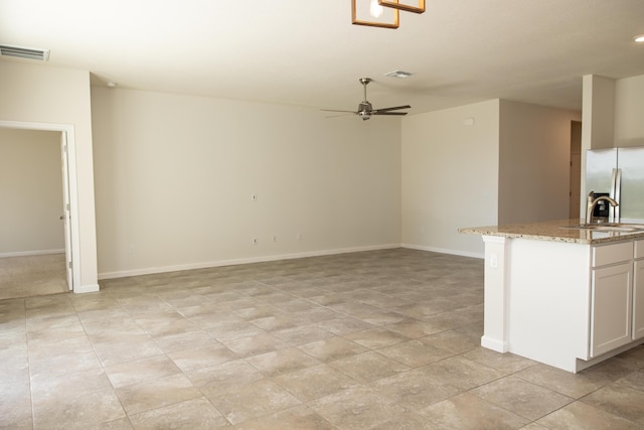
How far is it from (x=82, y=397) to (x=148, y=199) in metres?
4.44

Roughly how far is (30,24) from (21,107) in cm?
159

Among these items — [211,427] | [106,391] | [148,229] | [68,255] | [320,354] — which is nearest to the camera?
[211,427]

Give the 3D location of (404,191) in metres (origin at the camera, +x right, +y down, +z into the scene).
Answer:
(1.79, -0.50, 9.55)

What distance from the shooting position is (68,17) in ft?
12.8

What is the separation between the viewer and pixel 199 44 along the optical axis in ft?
15.2

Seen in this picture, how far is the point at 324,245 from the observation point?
8.62 meters

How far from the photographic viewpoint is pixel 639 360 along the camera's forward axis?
334 cm

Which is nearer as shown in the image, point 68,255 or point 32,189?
point 68,255

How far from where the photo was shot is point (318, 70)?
18.7ft

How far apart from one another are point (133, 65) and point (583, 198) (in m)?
6.28

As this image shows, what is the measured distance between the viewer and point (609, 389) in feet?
9.32

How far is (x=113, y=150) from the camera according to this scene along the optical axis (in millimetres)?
6523

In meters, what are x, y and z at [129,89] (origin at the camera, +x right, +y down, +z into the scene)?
(-2.90, -1.89, 6.58)

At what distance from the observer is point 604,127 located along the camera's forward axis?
6219 millimetres

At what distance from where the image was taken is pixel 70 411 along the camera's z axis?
261 cm

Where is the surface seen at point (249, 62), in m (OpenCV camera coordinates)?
(-0.89, -1.84, 5.31)

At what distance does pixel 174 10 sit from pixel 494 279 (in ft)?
11.5

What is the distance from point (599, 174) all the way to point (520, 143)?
2.29m

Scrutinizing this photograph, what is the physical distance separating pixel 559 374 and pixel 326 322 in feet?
6.71

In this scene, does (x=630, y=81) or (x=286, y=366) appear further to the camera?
(x=630, y=81)

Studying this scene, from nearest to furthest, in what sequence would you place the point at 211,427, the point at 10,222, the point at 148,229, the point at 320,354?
the point at 211,427, the point at 320,354, the point at 148,229, the point at 10,222

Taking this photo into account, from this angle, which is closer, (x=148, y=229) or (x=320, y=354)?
(x=320, y=354)
